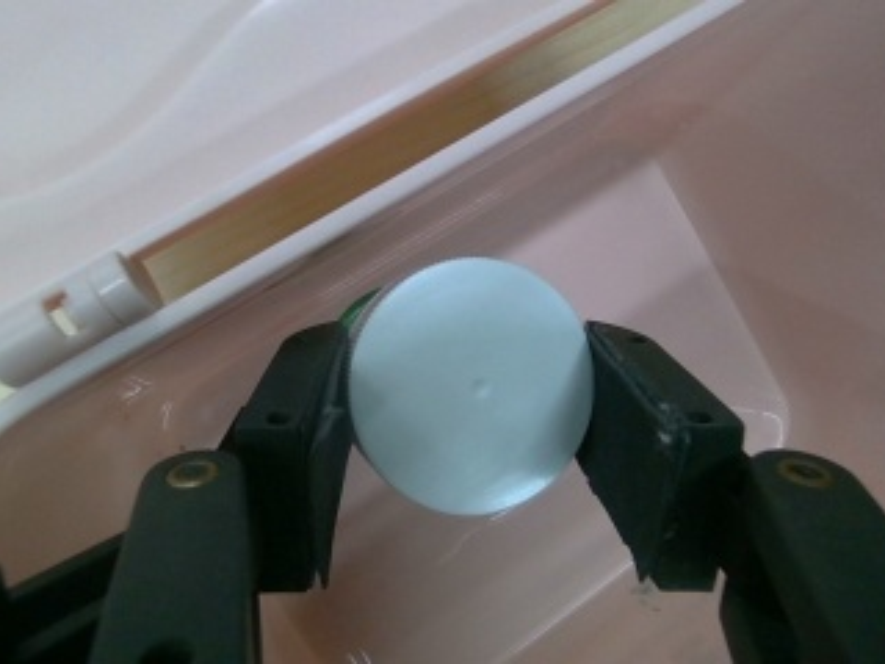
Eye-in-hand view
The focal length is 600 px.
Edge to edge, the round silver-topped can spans 0.04m.
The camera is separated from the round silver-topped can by 0.09m.
